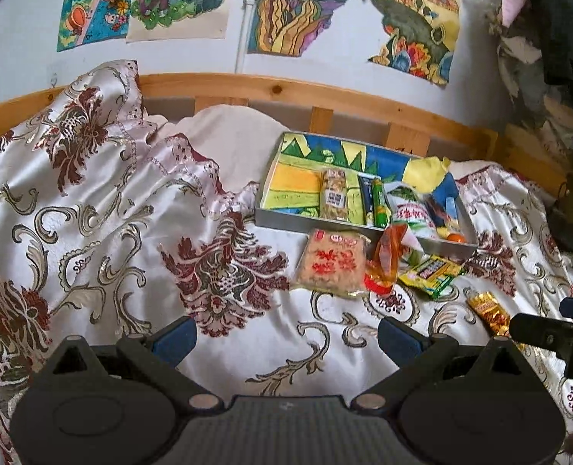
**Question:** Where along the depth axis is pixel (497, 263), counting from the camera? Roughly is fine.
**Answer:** 35 centimeters.

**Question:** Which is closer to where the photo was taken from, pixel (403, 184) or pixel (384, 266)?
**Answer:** Pixel (384, 266).

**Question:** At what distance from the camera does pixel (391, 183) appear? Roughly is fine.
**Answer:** 50 centimeters.

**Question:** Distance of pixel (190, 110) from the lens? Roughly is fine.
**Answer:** 57 centimeters.

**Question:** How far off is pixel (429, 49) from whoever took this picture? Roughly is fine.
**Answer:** 56 centimeters.

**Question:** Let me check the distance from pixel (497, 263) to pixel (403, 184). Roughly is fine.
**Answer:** 22 centimeters.

